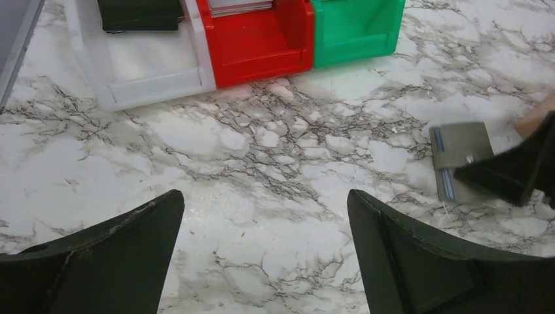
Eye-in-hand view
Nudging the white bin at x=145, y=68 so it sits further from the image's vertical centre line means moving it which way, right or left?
left
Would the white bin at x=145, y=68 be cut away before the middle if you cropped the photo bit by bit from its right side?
no
